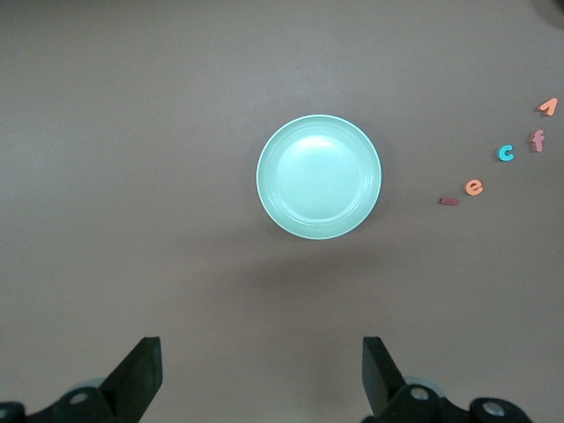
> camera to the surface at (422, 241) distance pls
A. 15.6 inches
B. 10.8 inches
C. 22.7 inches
C
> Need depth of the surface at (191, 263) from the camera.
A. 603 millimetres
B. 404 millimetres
A
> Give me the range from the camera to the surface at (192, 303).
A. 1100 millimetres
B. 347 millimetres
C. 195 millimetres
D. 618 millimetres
D
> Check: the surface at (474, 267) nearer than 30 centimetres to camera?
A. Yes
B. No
B
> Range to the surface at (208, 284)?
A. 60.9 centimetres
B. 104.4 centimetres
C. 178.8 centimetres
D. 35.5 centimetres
A
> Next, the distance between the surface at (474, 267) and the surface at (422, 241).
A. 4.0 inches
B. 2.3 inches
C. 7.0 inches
A
